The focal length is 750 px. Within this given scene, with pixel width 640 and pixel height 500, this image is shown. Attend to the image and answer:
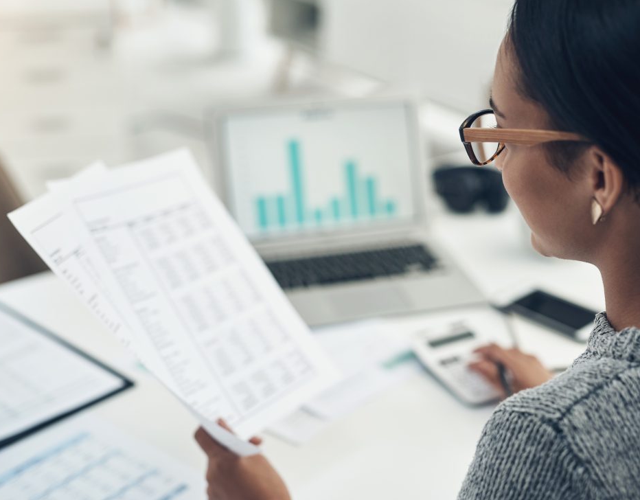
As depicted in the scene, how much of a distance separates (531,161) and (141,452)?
607mm

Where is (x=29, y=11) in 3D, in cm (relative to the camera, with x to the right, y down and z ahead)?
(-108, -89, 282)

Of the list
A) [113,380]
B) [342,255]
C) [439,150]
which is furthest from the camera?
[439,150]

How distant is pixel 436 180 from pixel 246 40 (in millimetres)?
3409

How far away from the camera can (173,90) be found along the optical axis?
442cm

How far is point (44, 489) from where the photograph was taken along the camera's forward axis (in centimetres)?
87

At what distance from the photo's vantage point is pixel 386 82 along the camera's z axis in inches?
103

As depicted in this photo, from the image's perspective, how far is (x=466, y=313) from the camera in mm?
1288

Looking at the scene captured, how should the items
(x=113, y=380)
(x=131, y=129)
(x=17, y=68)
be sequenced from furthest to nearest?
(x=131, y=129) → (x=17, y=68) → (x=113, y=380)

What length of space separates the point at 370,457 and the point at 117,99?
240cm

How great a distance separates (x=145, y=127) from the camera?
13.0 ft

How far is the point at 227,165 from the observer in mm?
1417

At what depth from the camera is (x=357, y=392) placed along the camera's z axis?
1.07 metres

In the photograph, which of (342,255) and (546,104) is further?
(342,255)

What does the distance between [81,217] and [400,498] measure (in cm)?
48

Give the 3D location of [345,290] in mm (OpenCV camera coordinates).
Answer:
(46, 73, 1339)

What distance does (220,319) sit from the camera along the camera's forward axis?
3.16ft

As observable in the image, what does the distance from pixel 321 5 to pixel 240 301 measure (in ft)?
8.21

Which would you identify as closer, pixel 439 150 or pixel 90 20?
pixel 439 150

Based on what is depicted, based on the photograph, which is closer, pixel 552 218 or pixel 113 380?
pixel 552 218

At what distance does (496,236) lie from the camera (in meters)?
1.59

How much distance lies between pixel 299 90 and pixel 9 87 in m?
1.48

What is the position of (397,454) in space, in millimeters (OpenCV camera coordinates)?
(98, 258, 951)
